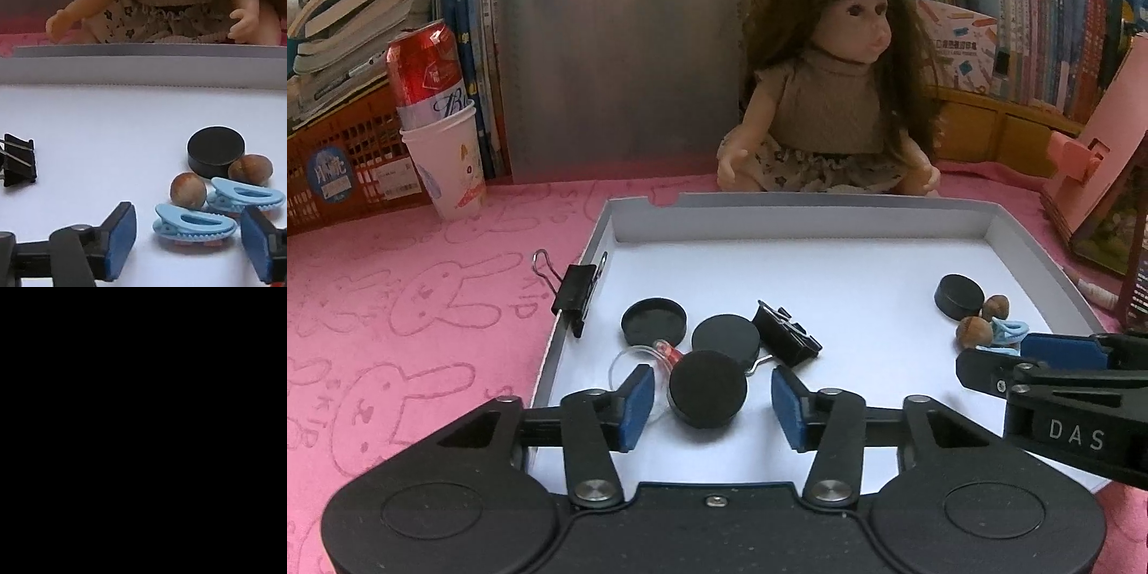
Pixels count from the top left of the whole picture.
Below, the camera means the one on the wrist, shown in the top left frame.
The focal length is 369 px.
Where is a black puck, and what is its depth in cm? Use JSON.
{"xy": [215, 148], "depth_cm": 20.7}
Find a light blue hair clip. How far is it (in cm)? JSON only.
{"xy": [194, 226], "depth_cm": 16.4}
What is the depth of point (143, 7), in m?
0.33
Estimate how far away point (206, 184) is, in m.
0.20
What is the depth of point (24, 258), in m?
0.08
